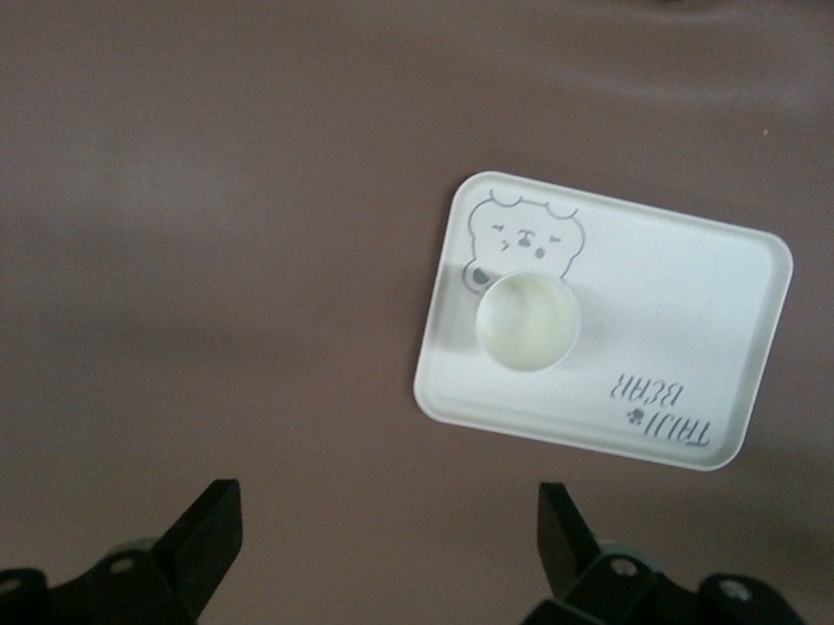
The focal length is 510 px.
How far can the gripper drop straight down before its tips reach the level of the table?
28.9 cm
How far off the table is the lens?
44.5 cm
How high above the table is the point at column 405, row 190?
0.0 cm
